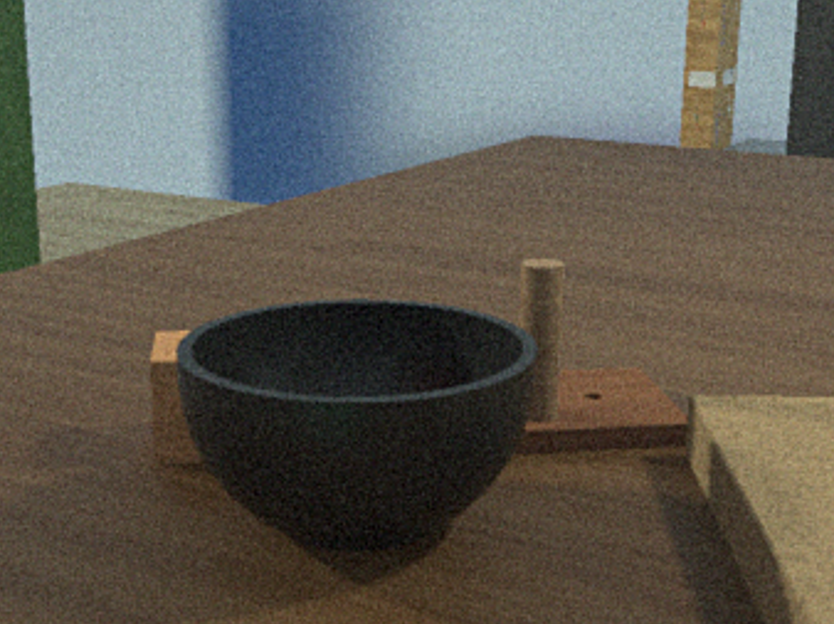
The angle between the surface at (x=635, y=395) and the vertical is 90 deg.
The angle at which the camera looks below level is 15 deg.
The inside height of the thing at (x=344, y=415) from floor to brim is 5.1 centimetres.
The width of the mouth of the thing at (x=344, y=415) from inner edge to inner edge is 9.6 centimetres.
